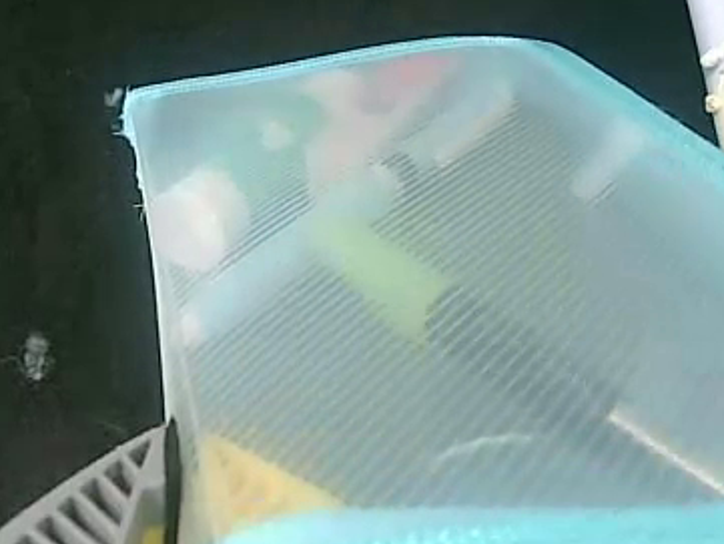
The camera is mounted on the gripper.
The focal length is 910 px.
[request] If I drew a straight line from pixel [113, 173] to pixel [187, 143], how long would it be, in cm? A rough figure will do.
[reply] 3
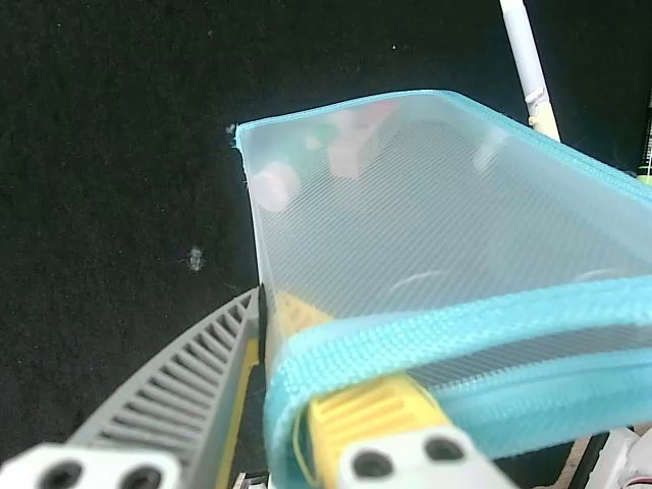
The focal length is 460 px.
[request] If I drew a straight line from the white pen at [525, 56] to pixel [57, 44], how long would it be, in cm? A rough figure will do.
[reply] 28
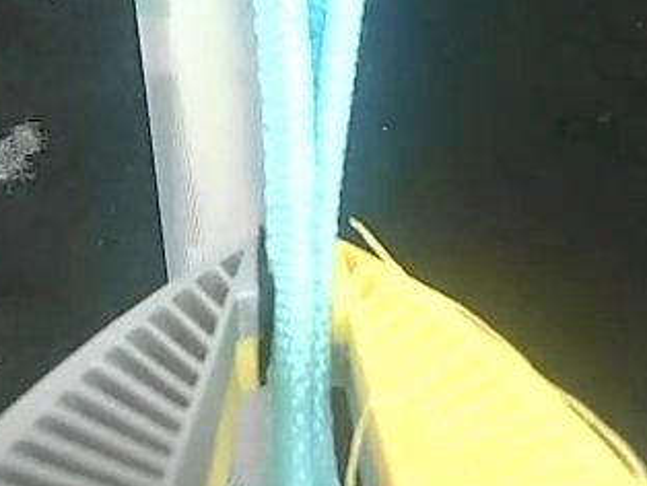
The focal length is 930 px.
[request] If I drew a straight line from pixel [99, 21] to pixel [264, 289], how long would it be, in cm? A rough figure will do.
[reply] 11
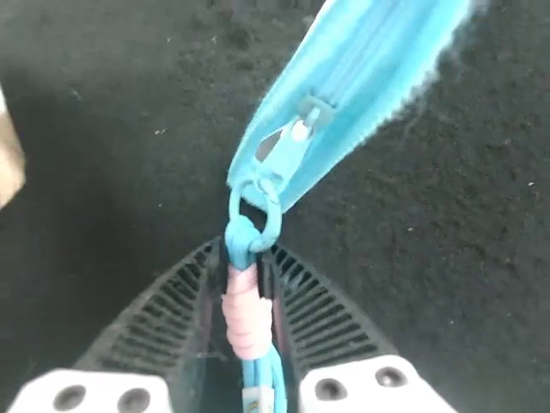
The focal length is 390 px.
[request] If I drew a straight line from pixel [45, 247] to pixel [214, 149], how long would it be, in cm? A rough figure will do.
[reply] 8
